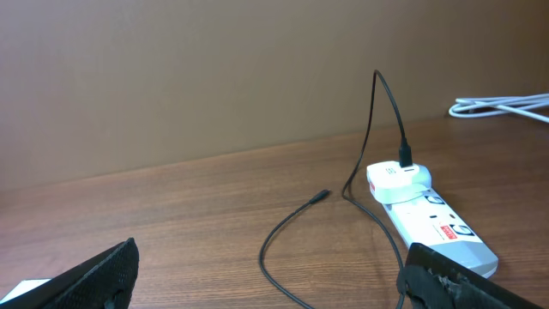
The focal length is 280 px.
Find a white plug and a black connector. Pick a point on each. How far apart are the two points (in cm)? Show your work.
White plug: at (399, 184), depth ≈ 32.9 cm
Black connector: at (405, 150), depth ≈ 33.9 cm
Offset in the image plane ≈ 4.2 cm
Depth offset = 33.9 - 32.9 = 1.0 cm
Straight-line distance = sqrt(offset in the image plane^2 + depth offset^2) = sqrt(4.2^2 + 1.0^2) = 4.3 cm
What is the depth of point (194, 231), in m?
0.420
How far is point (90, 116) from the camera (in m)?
0.635
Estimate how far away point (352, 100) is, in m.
0.590
